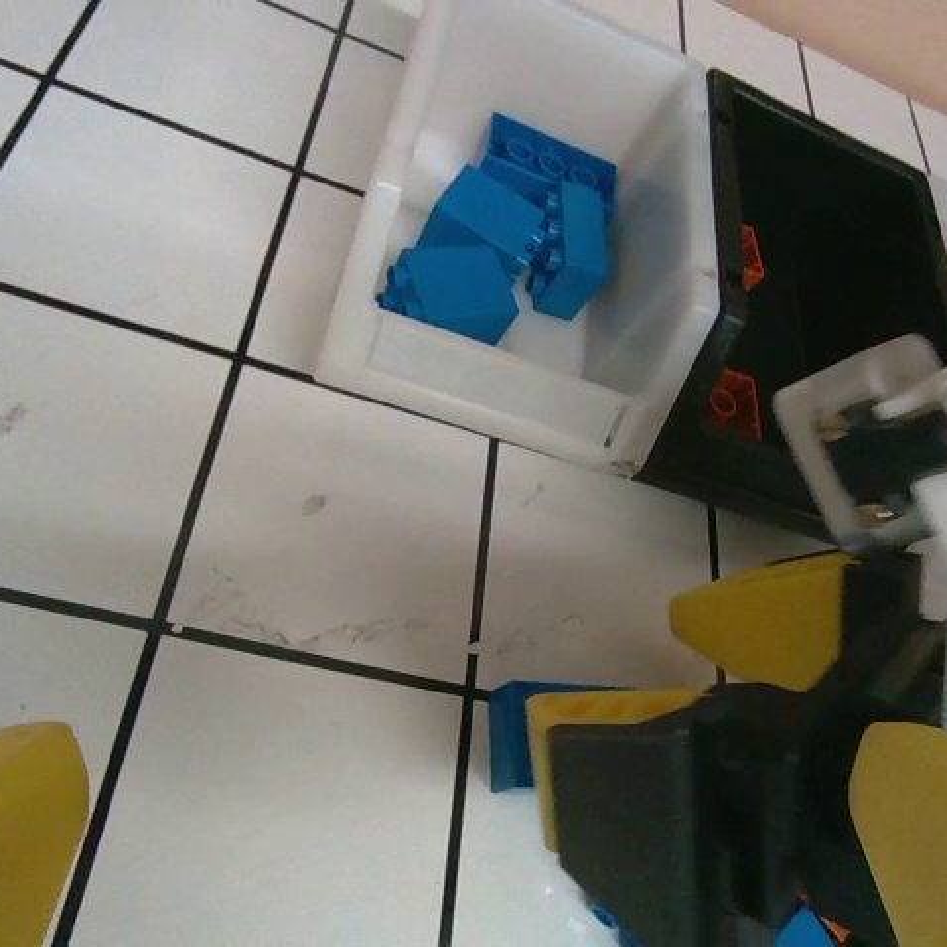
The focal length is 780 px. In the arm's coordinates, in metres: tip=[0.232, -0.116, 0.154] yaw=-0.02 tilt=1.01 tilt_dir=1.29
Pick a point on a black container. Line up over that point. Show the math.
Black container: at (835, 259)
Spot straight below the gripper: (259, 835)
Offset right in the picture ≈ 0.246 m
Offset up in the picture ≈ 0.267 m
Picture right, in the arm's axes = (cos(yaw), sin(yaw)) = (cos(-0.02), sin(-0.02)) = (1.000, -0.020)
Picture up, in the arm's axes = (-sin(yaw), cos(yaw)) = (0.020, 1.000)
Move = offset right × picture right + offset up × picture up = 0.246 × (1.000, -0.020) + 0.267 × (0.020, 1.000) = (0.251, 0.262) m
Goal = tip + move = (0.232, -0.116) + (0.251, 0.262) = (0.483, 0.146) m
Distance to move = √(0.251² + 0.262²) = 0.363 m
Lined up before moving (within 0.02 m)? 0.363 ≥ 0.02, so no
